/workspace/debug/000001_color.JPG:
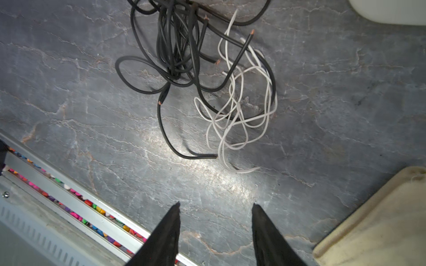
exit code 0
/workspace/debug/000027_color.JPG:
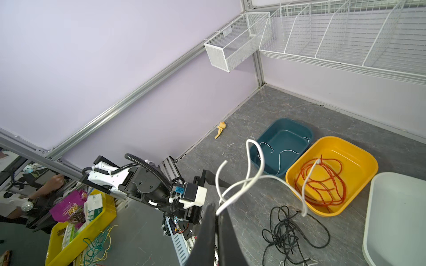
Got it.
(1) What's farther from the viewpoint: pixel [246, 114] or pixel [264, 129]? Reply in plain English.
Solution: Of pixel [246, 114] and pixel [264, 129], the one sitting further away is pixel [246, 114].
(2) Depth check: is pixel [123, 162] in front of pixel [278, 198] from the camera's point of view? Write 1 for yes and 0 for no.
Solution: 0
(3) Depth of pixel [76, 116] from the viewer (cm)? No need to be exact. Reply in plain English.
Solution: Measured from the camera, pixel [76, 116] is 56 centimetres away.
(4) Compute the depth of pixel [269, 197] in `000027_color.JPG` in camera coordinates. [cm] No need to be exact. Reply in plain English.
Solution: Seen from the camera, pixel [269, 197] in `000027_color.JPG` lies at a depth of 54 centimetres.
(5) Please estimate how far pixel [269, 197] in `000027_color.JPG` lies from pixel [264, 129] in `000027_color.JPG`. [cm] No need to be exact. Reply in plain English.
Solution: The Euclidean distance from pixel [269, 197] in `000027_color.JPG` to pixel [264, 129] in `000027_color.JPG` measures 30 centimetres.
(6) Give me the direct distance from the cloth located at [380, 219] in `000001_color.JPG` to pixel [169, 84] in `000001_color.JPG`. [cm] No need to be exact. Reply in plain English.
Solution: A straight line from the cloth located at [380, 219] in `000001_color.JPG` to pixel [169, 84] in `000001_color.JPG` would be 25 centimetres long.
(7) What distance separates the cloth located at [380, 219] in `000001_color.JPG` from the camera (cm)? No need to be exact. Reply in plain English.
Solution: The distance from the camera to the cloth located at [380, 219] in `000001_color.JPG` is 14 centimetres.
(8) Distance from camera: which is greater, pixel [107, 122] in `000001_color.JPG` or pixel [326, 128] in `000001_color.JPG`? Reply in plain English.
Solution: Between pixel [326, 128] in `000001_color.JPG` and pixel [107, 122] in `000001_color.JPG`, the one that lies farther from the camera is pixel [107, 122] in `000001_color.JPG`.
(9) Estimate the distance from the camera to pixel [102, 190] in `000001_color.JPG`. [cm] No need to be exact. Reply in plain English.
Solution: Pixel [102, 190] in `000001_color.JPG` appears at a camera distance of 21 centimetres.
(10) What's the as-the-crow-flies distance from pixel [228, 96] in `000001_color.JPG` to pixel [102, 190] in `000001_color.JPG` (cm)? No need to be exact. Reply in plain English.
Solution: A straight line from pixel [228, 96] in `000001_color.JPG` to pixel [102, 190] in `000001_color.JPG` would be 21 centimetres long.
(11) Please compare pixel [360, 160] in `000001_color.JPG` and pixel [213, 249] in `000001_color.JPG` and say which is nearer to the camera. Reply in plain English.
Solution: When pixel [360, 160] in `000001_color.JPG` and pixel [213, 249] in `000001_color.JPG` are compared by distance to the camera, the closer is pixel [360, 160] in `000001_color.JPG`.
